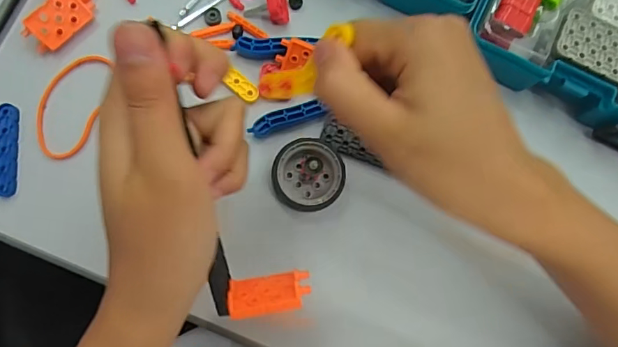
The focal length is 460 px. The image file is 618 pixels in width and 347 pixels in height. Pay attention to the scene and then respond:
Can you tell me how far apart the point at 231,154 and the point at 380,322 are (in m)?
0.172

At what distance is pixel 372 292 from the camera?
12.71 inches

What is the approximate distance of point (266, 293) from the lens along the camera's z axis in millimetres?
252

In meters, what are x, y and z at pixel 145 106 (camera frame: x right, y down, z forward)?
(-0.063, -0.026, 0.176)

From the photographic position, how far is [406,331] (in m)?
0.318

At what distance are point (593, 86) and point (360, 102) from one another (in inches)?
8.33

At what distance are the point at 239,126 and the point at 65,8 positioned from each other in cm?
18.3

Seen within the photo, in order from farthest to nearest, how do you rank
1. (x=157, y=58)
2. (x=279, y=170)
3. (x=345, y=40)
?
(x=279, y=170) → (x=345, y=40) → (x=157, y=58)

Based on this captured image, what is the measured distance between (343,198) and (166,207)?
0.169 metres

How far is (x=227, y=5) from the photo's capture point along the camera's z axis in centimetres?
33.6

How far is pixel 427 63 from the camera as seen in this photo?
188mm

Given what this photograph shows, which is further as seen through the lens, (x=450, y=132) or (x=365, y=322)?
(x=365, y=322)

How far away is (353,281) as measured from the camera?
1.061 feet

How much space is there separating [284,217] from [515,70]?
0.191 m

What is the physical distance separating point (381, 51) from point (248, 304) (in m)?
0.146

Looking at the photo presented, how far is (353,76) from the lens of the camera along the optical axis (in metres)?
0.197

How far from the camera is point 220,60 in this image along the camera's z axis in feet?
0.721

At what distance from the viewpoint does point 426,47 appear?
188mm

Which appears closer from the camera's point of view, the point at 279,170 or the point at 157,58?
the point at 157,58

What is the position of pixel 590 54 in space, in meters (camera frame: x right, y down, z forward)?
(0.191, -0.081, 0.312)

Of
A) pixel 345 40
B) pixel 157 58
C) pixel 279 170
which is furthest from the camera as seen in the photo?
pixel 279 170

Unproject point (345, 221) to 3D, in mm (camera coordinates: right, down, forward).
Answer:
(26, 34, 326)
